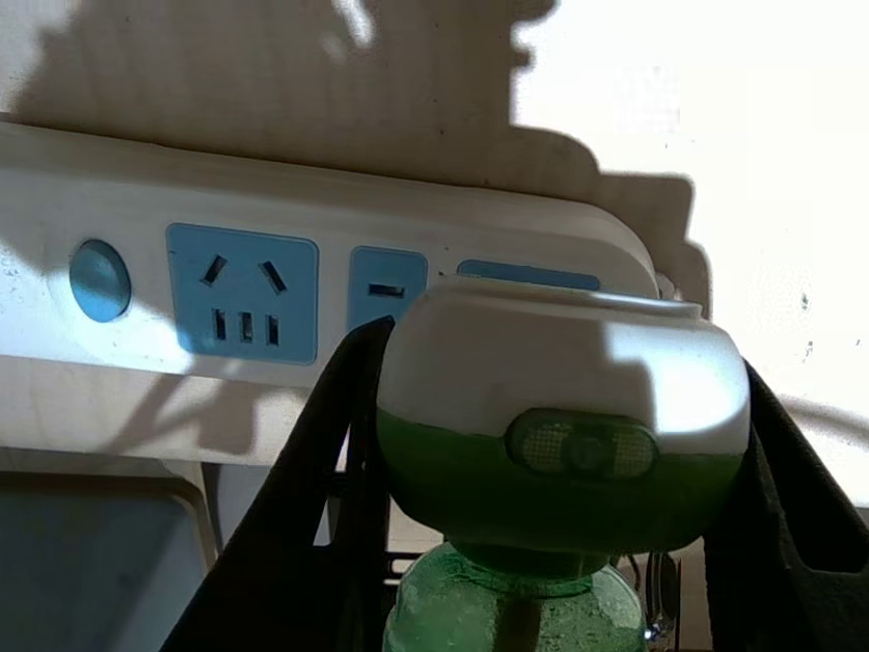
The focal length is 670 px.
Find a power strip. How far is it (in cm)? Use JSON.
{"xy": [141, 255], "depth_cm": 15.5}
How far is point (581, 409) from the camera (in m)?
0.093
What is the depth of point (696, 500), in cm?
9.7
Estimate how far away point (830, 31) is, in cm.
16.1
